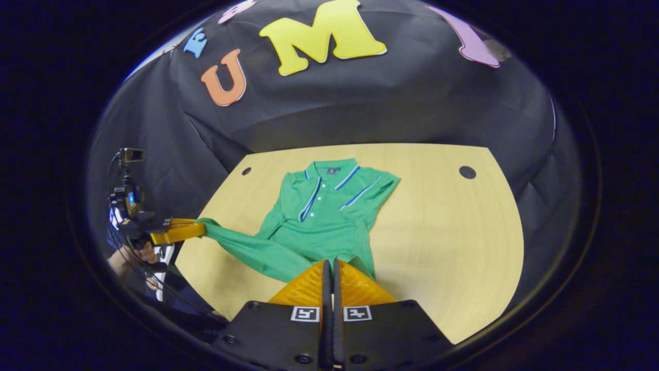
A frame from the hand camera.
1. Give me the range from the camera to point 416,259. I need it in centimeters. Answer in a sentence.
In this image, the depth of point 416,259 is roughly 25.4 centimeters.
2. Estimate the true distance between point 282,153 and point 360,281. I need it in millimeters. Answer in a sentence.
distance from point 282,153 to point 360,281 is roughly 701 millimeters
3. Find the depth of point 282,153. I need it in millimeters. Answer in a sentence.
The depth of point 282,153 is 706 millimeters.
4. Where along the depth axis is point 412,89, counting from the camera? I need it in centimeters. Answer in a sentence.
The range from the camera to point 412,89 is 33.5 centimeters.
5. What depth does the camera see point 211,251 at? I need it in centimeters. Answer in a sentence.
The distance from the camera to point 211,251 is 39.9 centimeters.
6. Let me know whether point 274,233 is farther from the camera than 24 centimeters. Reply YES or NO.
YES
